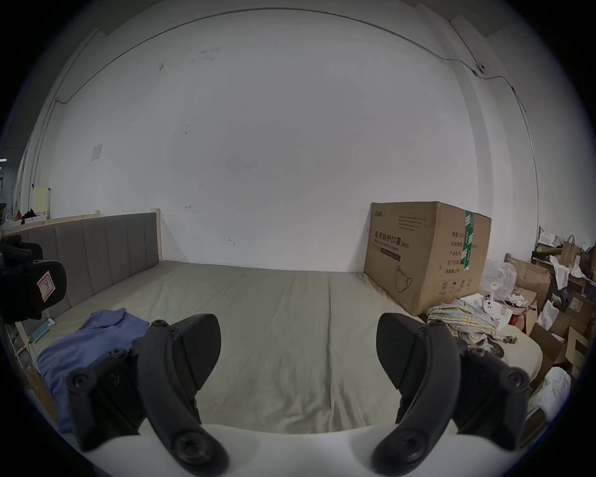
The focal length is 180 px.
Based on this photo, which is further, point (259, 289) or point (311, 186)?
point (311, 186)

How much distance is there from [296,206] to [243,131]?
24.60 inches

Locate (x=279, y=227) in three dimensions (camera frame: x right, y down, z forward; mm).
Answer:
(-115, -71, 1114)

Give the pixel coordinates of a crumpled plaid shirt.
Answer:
(462, 319)

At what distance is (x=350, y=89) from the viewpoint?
3.169 ft

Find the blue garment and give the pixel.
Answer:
(87, 343)

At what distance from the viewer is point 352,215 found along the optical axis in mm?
1136

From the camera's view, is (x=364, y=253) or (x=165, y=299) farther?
(x=364, y=253)

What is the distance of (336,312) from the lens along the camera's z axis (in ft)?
2.168

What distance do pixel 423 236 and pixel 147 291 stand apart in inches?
49.86

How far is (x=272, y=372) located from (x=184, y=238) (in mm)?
1080

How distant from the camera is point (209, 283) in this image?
81.5 centimetres

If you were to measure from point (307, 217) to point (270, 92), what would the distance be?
3.086ft

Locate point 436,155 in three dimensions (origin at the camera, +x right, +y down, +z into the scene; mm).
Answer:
(1145, -687, 1047)

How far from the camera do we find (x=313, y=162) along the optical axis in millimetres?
1058

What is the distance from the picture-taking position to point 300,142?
1029mm

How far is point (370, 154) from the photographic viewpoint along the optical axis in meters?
1.061

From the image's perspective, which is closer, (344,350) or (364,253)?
(344,350)

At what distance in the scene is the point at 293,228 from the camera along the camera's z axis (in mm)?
1122
